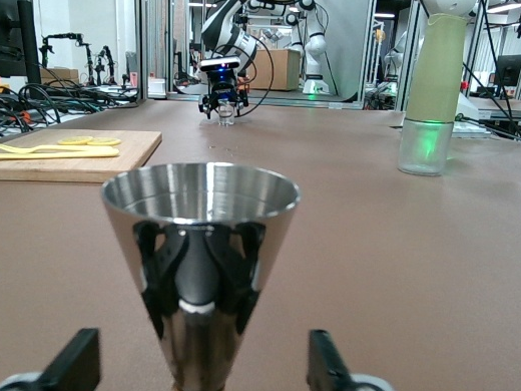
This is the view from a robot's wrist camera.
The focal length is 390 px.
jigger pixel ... (199,279)
